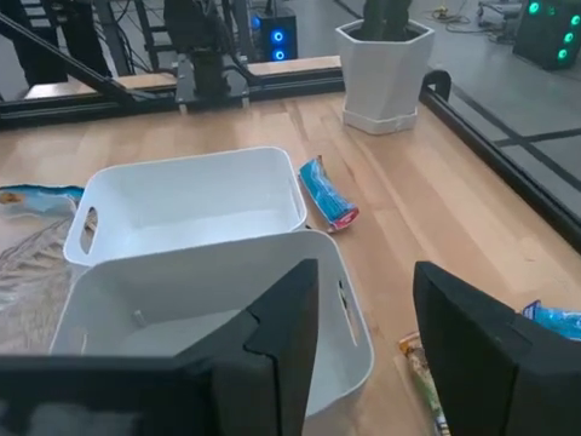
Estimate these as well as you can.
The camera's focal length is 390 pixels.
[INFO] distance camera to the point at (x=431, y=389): 28.6 cm.
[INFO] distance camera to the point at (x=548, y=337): 6.0 cm.
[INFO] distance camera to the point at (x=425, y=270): 9.3 cm.
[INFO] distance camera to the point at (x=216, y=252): 31.8 cm.
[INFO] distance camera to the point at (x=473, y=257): 40.4 cm.
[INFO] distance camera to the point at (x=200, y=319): 36.1 cm.
